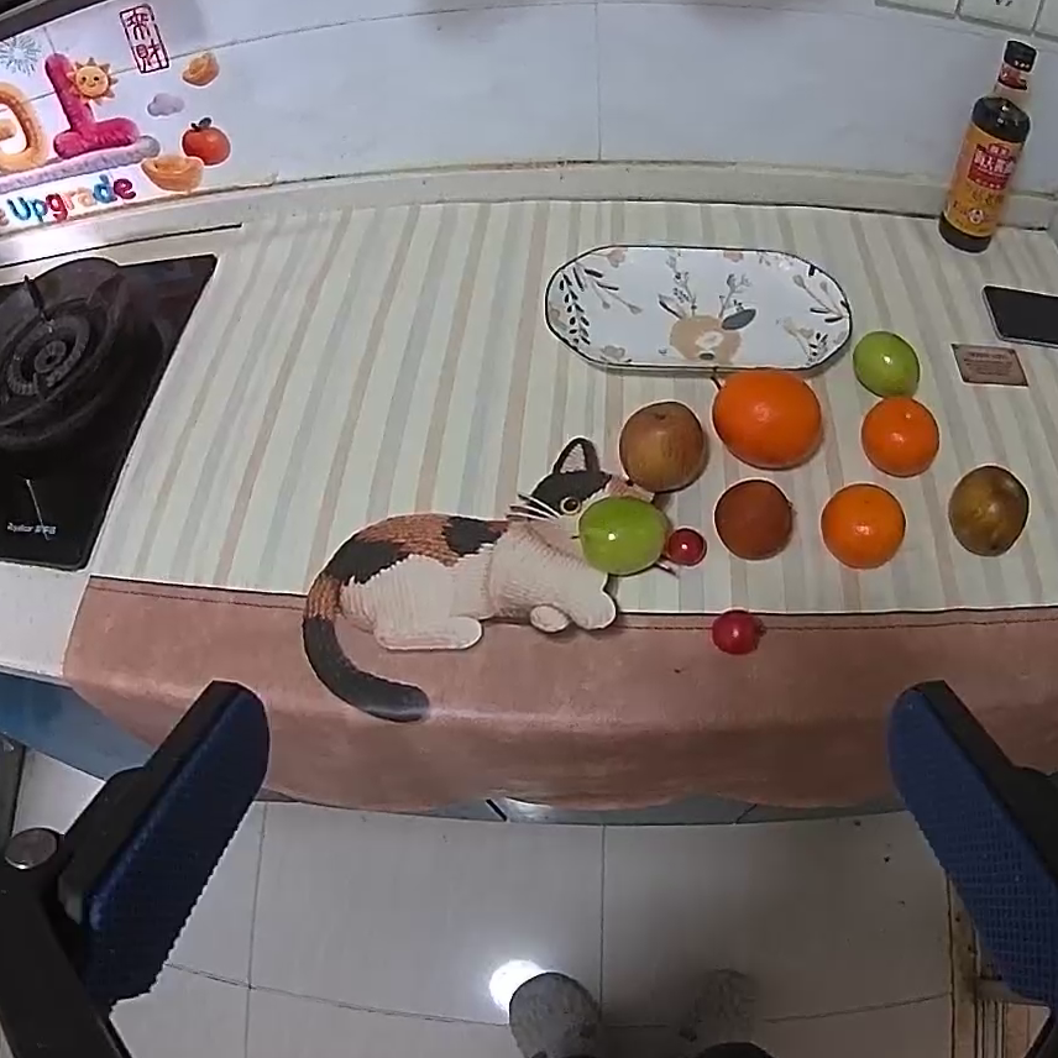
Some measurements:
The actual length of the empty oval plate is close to 286 mm.
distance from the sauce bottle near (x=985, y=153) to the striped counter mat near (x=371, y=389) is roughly 650 mm
